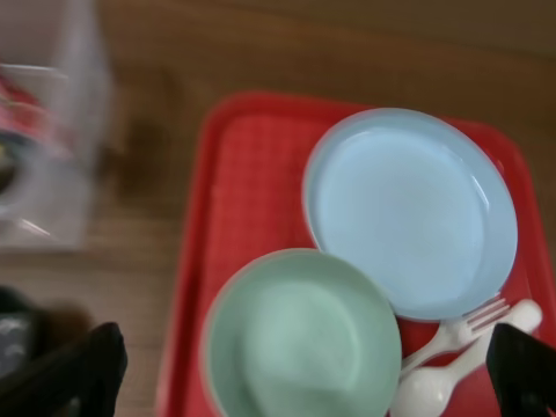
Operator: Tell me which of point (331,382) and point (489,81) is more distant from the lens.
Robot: I think point (489,81).
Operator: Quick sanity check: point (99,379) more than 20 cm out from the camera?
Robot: No
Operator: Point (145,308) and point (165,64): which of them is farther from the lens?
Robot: Point (165,64), I'd say.
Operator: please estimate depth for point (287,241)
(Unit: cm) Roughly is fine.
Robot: Roughly 30 cm.
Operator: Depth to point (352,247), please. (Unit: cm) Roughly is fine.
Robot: Roughly 30 cm from the viewpoint.
